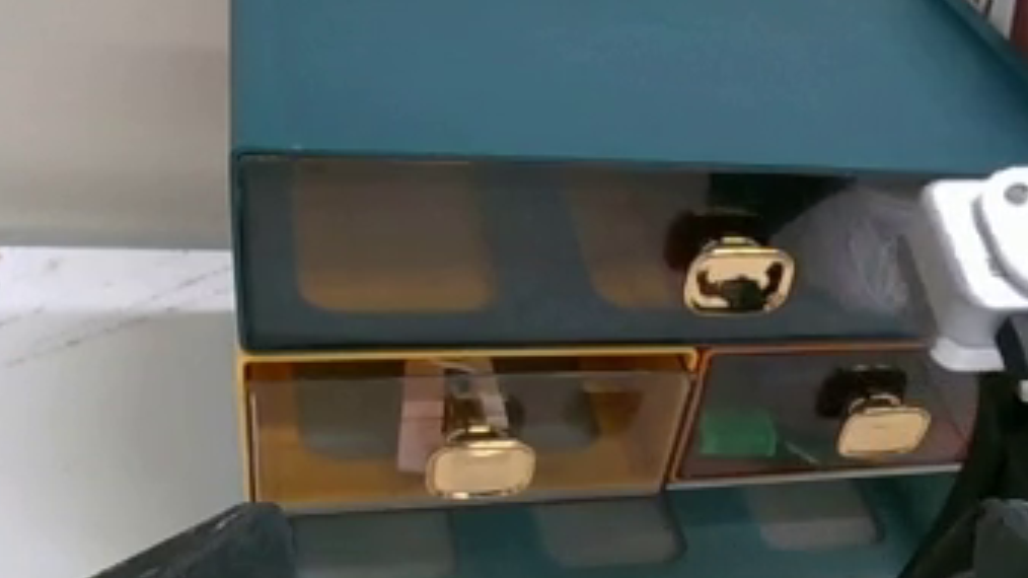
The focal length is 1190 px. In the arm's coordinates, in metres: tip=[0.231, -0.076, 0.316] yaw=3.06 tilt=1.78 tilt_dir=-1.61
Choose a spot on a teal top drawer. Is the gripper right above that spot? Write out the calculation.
Teal top drawer: pixel (606, 244)
Where the gripper would land: below the picture
Gap right in the picture ~ 0.003 m
Gap up in the picture ~ 0.240 m
Picture right, in the arm's axes = (cos(yaw), sin(yaw)) = (cos(3.06), sin(3.06)) = (-0.997, 0.082)
Picture up, in the arm's axes = (-sin(yaw), cos(yaw)) = (-0.082, -0.997)
Move = gap right * picture right + gap up * picture up = 0.003 * (-0.997, 0.082) + 0.240 * (-0.082, -0.997) = (-0.023, -0.239) m
New position = tip + move = (0.231, -0.076) + (-0.023, -0.239) = (0.208, -0.315) m
Distance to move = sqrt((-0.023)**2 + (-0.239)**2) = 0.240 m
Lined up (within 0.02 m)? 0.240 >= 0.02, so no
